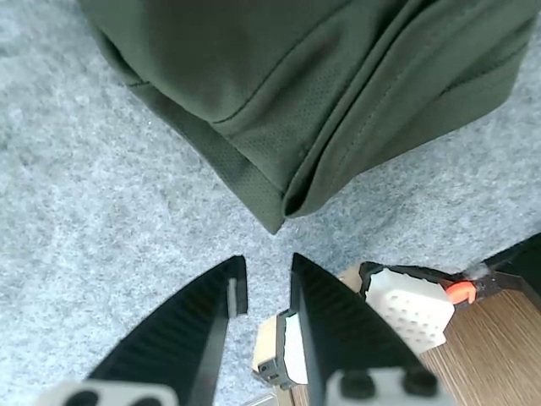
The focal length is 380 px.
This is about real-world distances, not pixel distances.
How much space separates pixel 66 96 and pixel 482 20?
0.14 metres

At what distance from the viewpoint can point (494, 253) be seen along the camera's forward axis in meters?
0.23

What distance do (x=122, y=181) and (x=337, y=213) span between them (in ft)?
0.31

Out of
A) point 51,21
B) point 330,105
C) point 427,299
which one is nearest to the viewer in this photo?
point 51,21

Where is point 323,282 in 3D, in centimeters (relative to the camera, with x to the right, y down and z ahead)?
(1.6, 2.4, 11.6)

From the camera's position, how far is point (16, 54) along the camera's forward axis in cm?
11.2

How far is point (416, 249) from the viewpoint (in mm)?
209

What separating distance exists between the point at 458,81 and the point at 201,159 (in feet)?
0.32

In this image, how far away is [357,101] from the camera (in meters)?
0.13

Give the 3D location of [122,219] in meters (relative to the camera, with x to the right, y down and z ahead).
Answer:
(-0.060, 0.006, 0.157)

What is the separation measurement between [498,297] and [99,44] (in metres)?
0.40

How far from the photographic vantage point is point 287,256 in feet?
0.63

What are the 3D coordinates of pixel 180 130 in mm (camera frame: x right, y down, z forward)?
(-31, -26, 134)

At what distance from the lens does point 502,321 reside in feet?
1.19

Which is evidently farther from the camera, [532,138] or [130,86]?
[532,138]

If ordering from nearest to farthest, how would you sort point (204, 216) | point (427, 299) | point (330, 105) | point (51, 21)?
1. point (51, 21)
2. point (330, 105)
3. point (204, 216)
4. point (427, 299)

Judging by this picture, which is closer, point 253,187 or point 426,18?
point 426,18

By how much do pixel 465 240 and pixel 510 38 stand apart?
4.54 inches

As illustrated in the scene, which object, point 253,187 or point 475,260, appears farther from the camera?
point 475,260

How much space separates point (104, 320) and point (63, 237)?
0.197 feet

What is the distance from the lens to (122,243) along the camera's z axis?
165 mm

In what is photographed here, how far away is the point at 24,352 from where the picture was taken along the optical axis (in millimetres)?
199

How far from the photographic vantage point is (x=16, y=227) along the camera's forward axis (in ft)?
0.49
